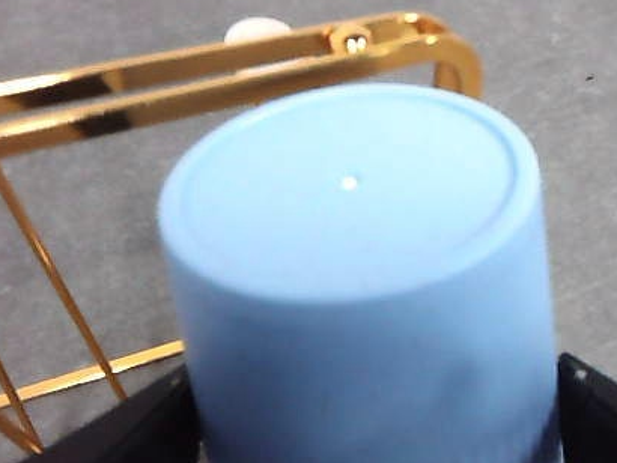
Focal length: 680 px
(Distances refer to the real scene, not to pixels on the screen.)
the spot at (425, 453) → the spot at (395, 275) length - 3 cm
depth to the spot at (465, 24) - 47 cm
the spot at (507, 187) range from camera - 9 cm
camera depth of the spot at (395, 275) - 8 cm
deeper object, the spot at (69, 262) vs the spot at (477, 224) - the spot at (69, 262)
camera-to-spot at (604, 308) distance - 30 cm
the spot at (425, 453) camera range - 9 cm
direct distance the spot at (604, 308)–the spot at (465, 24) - 25 cm
